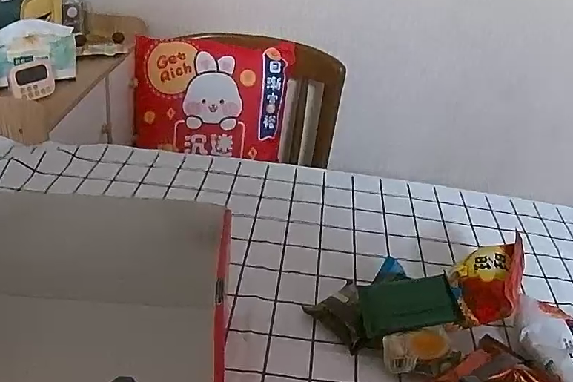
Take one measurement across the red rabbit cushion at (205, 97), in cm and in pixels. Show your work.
True size ≈ 33.3 cm
Edge pixels: (134, 95), (283, 101)
Size in the image = √((283 − 134)² + (101 − 95)²) = 149 px
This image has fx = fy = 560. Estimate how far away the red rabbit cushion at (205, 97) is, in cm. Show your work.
Depth = focal length × true size / size in the image = 560 × 33.3 / 149 = 125.2 cm
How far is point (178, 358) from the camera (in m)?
0.448
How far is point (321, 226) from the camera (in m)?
0.641
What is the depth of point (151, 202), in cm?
44.5
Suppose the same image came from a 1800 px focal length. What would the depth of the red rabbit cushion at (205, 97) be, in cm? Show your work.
Depth = focal length × true size / size in the image = 1800 × 33.3 / 149 = 402.3 cm
